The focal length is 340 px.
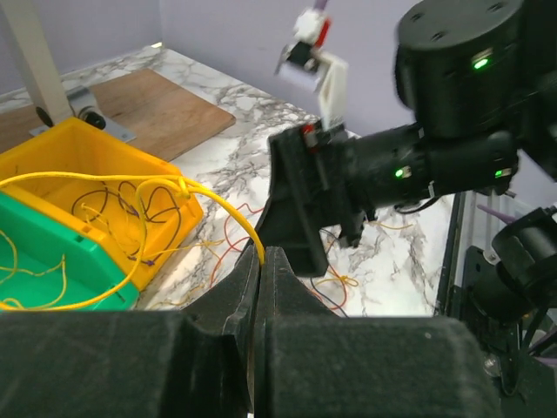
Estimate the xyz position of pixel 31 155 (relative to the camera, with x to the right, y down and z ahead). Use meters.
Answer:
(-0.256, -0.059, 0.346)

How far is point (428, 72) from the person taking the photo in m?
0.172

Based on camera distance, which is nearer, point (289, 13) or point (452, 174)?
point (452, 174)

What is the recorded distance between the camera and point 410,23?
0.179m

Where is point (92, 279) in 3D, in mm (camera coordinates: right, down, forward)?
(-178, 63, 320)

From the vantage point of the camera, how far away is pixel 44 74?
382mm

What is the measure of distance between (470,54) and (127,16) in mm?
729

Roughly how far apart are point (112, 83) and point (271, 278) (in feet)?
2.069

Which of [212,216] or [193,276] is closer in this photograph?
[193,276]

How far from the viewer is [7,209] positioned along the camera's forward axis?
0.294 metres

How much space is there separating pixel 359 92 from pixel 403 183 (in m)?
0.486

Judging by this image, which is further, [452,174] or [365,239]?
[365,239]

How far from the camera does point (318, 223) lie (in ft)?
0.780

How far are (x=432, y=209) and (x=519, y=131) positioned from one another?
38.4cm

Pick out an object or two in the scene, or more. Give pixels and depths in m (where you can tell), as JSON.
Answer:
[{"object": "yellow cable", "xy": [218, 203]}, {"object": "yellow bin", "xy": [79, 166], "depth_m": 0.413}, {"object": "green bin", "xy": [52, 262], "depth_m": 0.328}]

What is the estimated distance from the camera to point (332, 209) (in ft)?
0.784

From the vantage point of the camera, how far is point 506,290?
1.299ft

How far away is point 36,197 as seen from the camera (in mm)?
305
